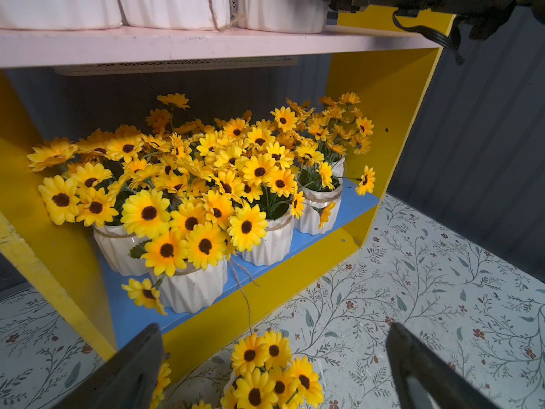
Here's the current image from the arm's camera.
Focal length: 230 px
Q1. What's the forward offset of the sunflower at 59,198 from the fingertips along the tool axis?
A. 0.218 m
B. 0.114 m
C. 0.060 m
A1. B

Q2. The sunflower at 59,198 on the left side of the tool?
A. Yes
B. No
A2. A

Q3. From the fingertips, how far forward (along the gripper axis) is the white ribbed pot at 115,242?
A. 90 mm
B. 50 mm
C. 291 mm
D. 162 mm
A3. D

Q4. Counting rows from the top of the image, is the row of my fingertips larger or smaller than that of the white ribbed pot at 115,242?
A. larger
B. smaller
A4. A

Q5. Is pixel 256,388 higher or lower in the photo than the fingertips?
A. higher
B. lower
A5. B

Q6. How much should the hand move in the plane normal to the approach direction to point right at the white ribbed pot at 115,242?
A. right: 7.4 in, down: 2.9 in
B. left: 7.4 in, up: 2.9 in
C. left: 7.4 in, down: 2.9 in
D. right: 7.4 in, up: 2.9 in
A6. C

